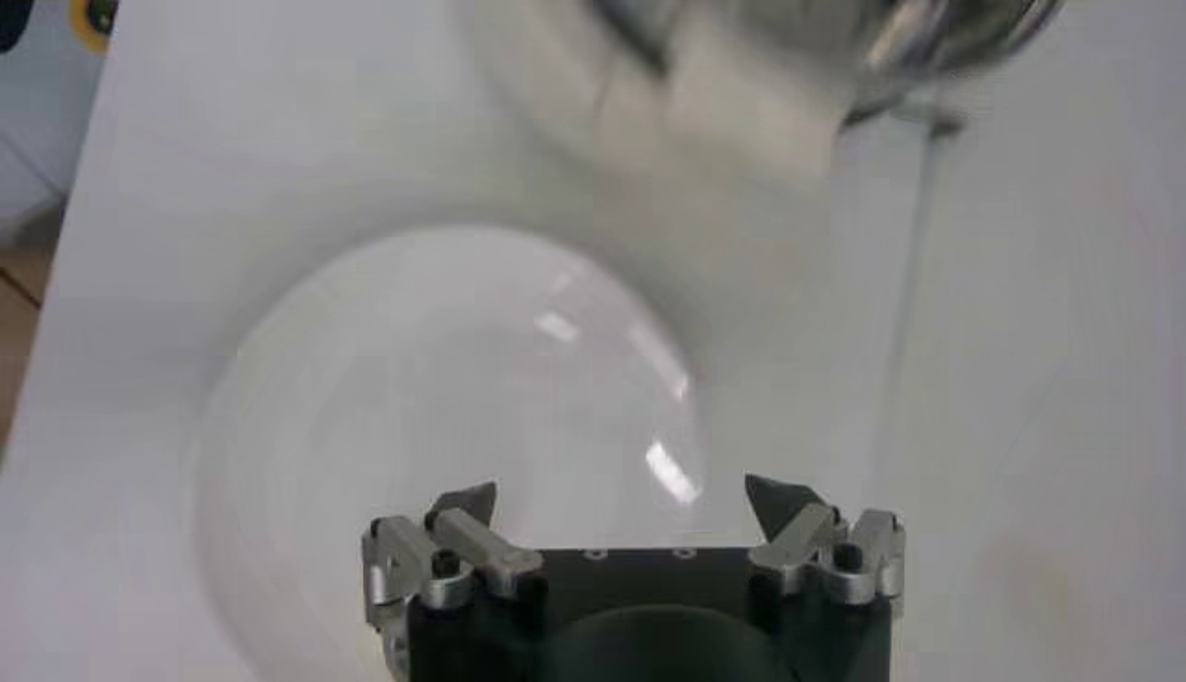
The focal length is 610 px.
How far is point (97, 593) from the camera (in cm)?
32.3
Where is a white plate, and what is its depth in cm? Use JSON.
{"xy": [464, 364], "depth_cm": 39.2}
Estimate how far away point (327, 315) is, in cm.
34.7
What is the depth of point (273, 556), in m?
0.346
